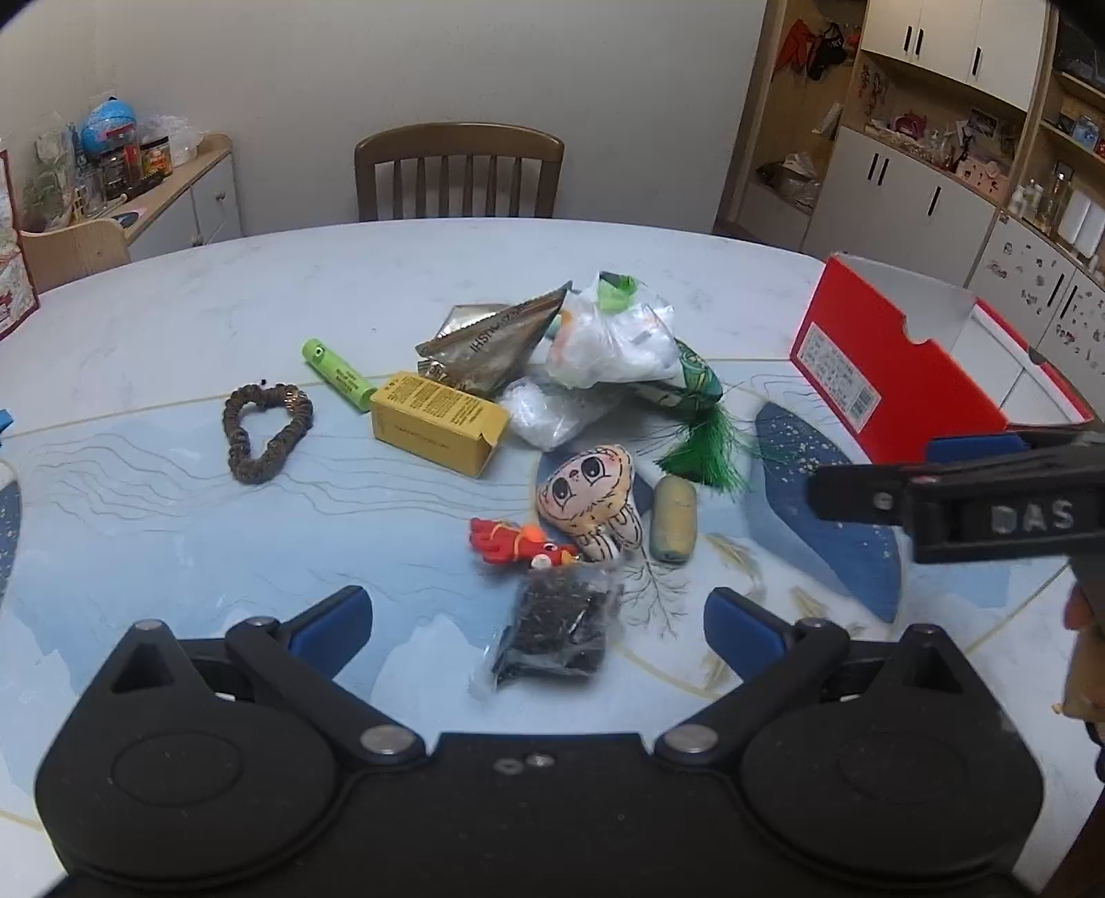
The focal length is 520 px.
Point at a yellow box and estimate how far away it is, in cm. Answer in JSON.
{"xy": [454, 428], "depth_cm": 26.7}
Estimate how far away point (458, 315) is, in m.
0.298
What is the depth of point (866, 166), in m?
1.782
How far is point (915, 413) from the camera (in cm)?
29.3
